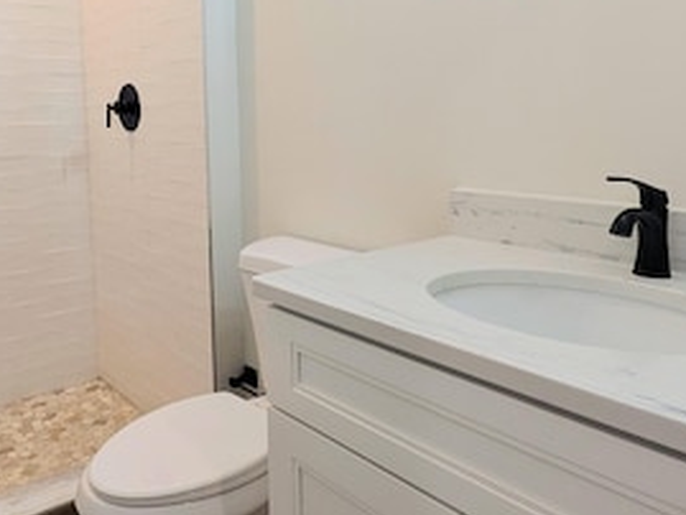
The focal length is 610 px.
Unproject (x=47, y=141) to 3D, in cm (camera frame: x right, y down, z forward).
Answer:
(-114, -45, 213)

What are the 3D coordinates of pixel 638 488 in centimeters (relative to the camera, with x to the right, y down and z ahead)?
(25, 20, 66)

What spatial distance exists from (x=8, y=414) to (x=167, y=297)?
2.63 feet

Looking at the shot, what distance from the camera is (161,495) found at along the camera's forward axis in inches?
47.2

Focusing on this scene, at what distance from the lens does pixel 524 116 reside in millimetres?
1199

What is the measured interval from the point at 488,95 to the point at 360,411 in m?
0.67

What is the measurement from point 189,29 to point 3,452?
1474 millimetres

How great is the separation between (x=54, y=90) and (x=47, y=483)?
135 cm

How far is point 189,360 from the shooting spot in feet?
6.31

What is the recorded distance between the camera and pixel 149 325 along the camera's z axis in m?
2.10

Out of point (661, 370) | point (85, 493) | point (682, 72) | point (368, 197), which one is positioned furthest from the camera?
point (368, 197)

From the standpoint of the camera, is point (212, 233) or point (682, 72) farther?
point (212, 233)

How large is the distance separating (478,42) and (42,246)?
1775mm

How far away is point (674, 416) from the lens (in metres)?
0.61

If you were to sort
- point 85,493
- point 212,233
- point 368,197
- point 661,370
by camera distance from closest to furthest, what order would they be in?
1. point 661,370
2. point 85,493
3. point 368,197
4. point 212,233

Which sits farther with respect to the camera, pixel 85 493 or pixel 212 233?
pixel 212 233

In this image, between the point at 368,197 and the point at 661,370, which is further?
the point at 368,197

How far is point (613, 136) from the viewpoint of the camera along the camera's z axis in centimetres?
111

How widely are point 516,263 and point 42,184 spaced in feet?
5.89

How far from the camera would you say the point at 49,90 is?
2098 mm

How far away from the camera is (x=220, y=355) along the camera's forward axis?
1.83 m

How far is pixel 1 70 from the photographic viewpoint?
1955 mm

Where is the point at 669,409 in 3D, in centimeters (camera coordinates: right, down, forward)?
(27, 12, 63)
